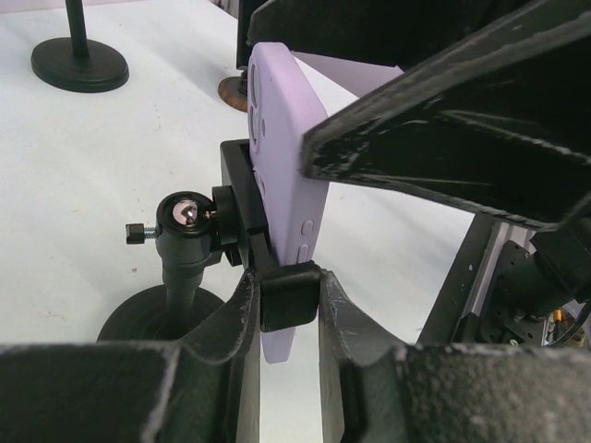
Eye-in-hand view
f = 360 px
How much further from the camera does point (493,201) appear to be than point (473,61)? (in metres) Round it.

0.03

Seen from the camera, which is farther off, point (310,331) or point (144,267)?

point (144,267)

Depth reading at point (283,327)? (in metres) Round it.

0.08

Could you work out the distance between point (283,327) and point (473,61)? (in metres) Round it.

0.08

Which of the two, point (246,24) or point (283,242), is further from the camera?

point (246,24)

What is the true 3D distance from point (493,201) to point (246,24)? (in metres) Round it.

0.46

